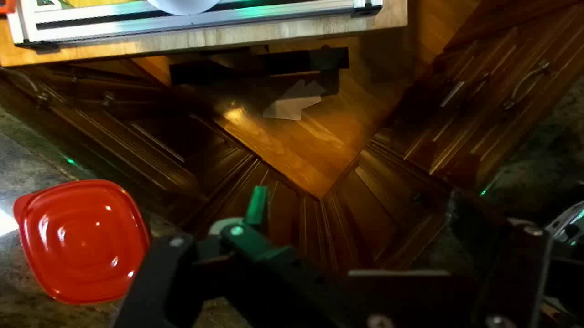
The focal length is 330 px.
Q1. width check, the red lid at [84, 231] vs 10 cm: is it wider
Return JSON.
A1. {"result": true}

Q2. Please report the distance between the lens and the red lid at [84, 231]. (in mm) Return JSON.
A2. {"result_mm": 418}

